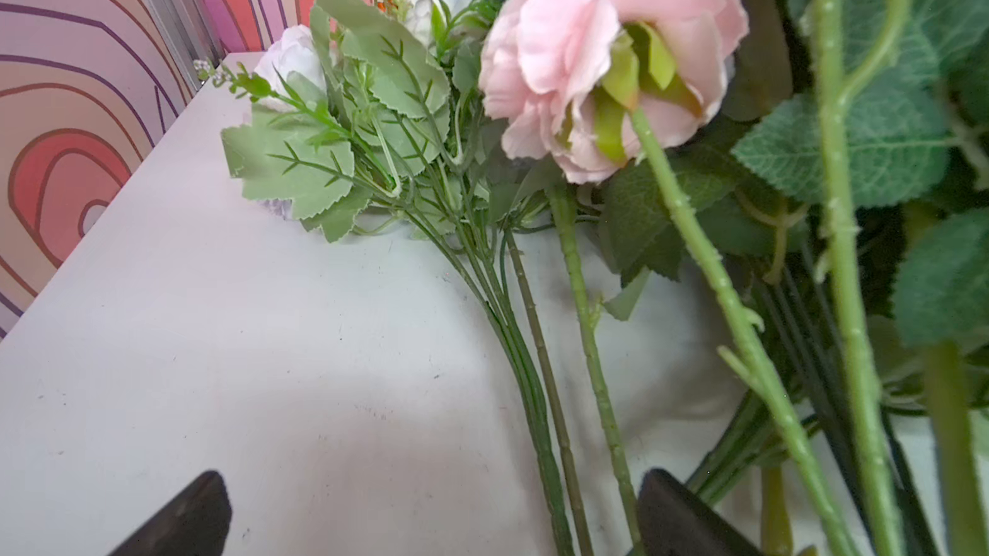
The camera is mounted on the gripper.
How far ahead, along the approach direction, is the thick pale green flower stem @ column 758, row 371 from the gripper fingers in cm? Answer in JSON.
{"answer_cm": 1.3}
Give the two-axis move, ignoring depth, that centers the gripper on the thick pale green flower stem @ column 758, row 371. Answer in cm. Answer in JSON. Positive means right and down.
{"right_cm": 7.5, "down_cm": -2.2}
